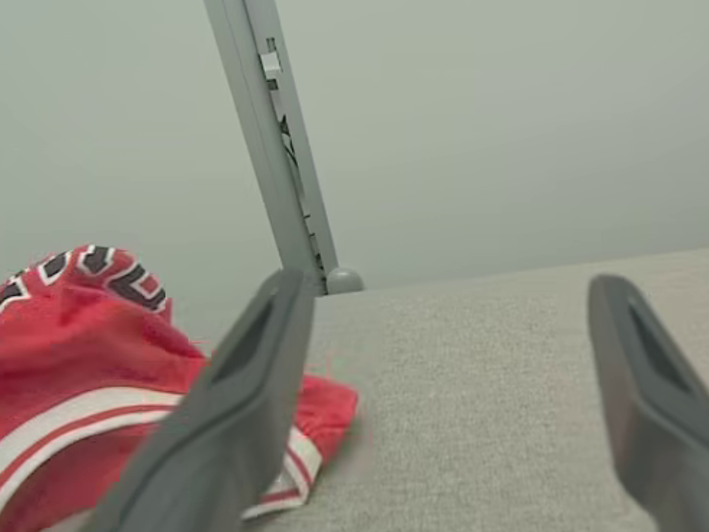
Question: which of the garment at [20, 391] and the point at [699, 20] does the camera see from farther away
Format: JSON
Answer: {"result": "point at [699, 20]"}

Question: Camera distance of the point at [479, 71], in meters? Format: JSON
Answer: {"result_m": 0.695}

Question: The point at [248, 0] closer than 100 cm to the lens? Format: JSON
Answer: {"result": true}

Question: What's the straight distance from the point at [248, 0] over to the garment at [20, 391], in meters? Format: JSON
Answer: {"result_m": 0.535}

